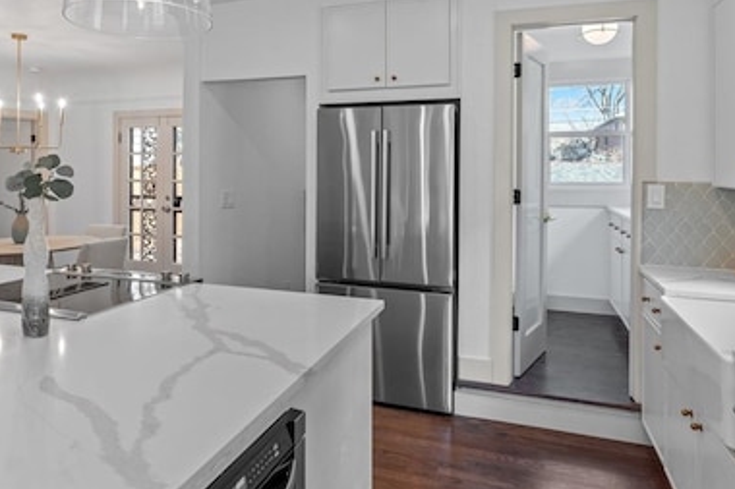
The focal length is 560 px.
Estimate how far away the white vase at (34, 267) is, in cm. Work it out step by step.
Endpoints: (35, 198), (35, 337)
Real span ≈ 38.7 cm
Apparent span = 337 - 198 = 139 px
Distance = focal length · real span / apparent span = 560 · 38.7 / 139 = 155.9 cm
